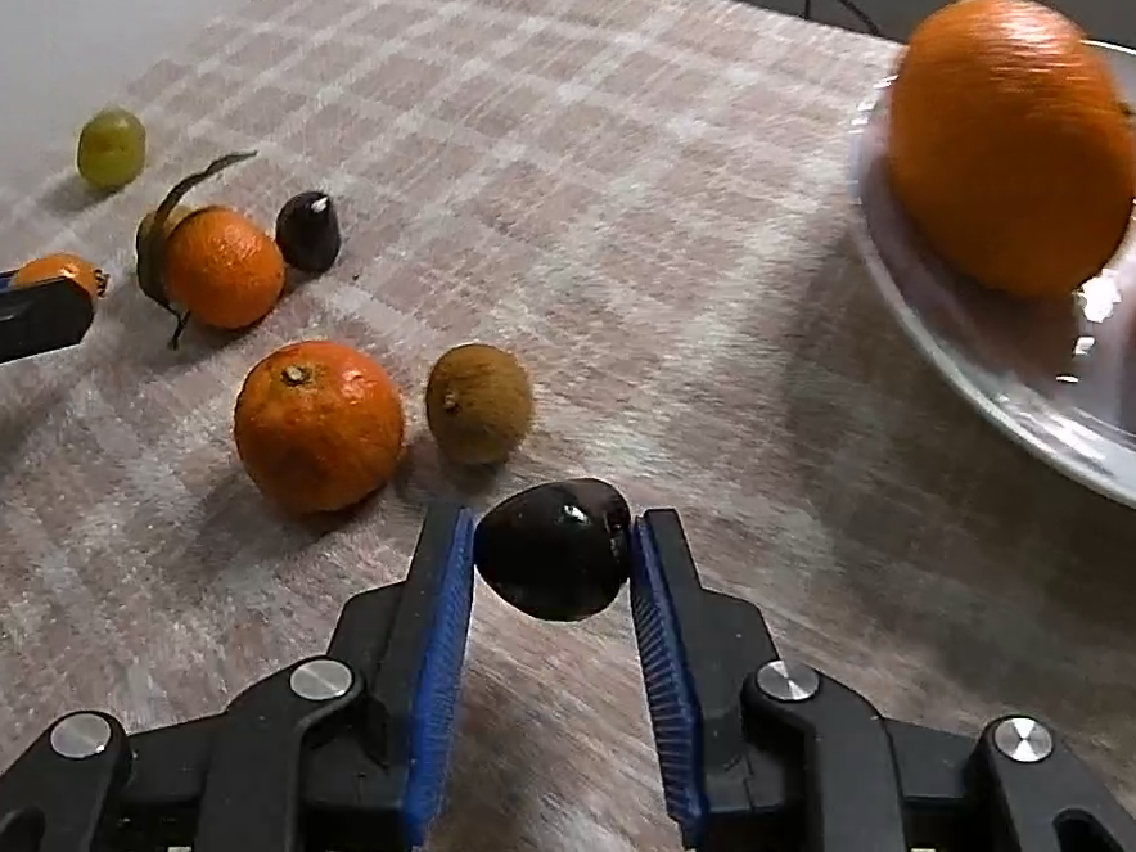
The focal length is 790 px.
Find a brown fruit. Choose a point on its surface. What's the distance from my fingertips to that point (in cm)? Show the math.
Where the fingertips would meet: pixel (549, 548), depth ≈ 12.9 cm
Brown fruit: pixel (481, 404), depth ≈ 17.1 cm
Ahead = object depth − fingertip depth = 17.1 − 12.9 = 4.2 cm
Right of the fingertips ≈ -1.4 cm
Down from the fingertips ≈ -2.0 cm
Straight-line distance = √(ahead² + right² + down²) = √(4.2² + (-1.4)² + (-2.0)²) = 4.9 cm
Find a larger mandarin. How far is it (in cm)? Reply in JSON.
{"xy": [318, 424], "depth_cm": 16.3}
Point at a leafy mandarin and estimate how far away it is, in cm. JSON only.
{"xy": [224, 267], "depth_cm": 21.6}
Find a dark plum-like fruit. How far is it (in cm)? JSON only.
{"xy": [554, 567], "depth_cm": 11.8}
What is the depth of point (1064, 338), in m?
0.17
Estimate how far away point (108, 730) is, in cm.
6.6
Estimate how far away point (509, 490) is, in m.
0.18
